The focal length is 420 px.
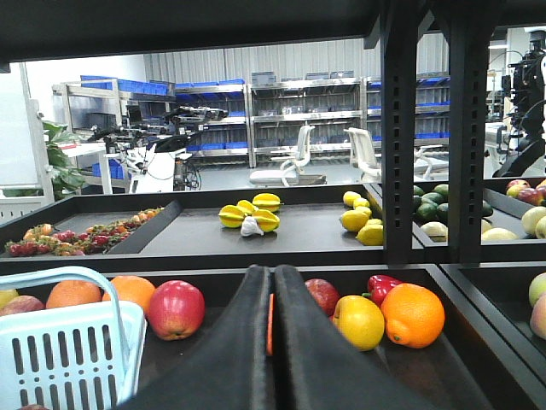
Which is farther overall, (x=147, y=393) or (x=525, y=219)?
(x=525, y=219)

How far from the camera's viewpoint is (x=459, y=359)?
63.4 centimetres

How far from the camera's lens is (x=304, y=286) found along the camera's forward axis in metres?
0.101

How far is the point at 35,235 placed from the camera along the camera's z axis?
132.9cm

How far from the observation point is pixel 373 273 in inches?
31.76

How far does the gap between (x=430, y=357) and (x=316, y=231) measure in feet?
2.142

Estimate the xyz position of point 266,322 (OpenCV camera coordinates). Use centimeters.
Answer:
(-0.2, 2.7, 8.9)

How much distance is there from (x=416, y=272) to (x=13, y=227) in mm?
1202

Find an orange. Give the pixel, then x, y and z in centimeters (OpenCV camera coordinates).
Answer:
[413, 314], at (20.4, 18.4, 64.0)

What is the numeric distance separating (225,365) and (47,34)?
3.905 feet

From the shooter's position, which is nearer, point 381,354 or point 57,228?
point 381,354

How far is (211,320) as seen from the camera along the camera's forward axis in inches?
30.81

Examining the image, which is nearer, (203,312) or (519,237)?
(203,312)

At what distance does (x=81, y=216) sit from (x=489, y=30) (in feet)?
4.853

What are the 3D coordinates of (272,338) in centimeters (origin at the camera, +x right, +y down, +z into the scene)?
(-0.2, 4.2, 12.2)

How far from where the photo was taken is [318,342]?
0.255ft

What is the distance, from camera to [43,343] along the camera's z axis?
1.663 feet

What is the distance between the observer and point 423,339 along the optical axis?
0.638m
